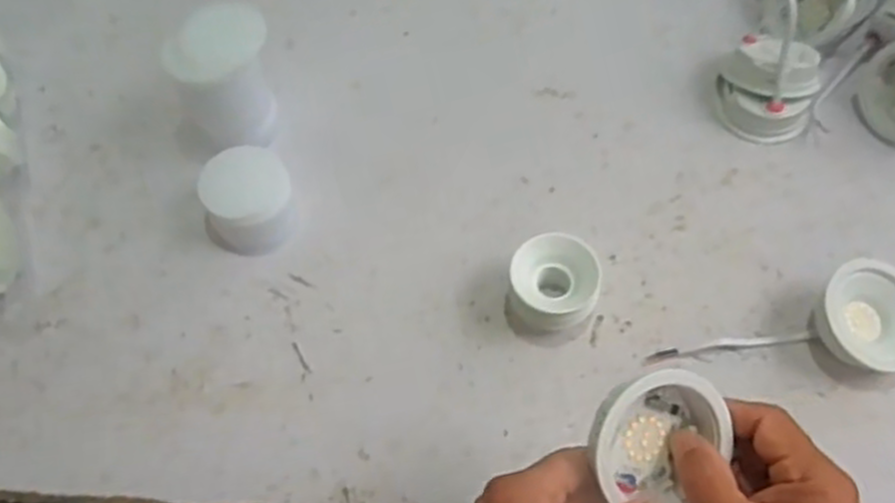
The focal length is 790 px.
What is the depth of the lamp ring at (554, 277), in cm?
51.3
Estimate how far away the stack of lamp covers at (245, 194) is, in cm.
57.0
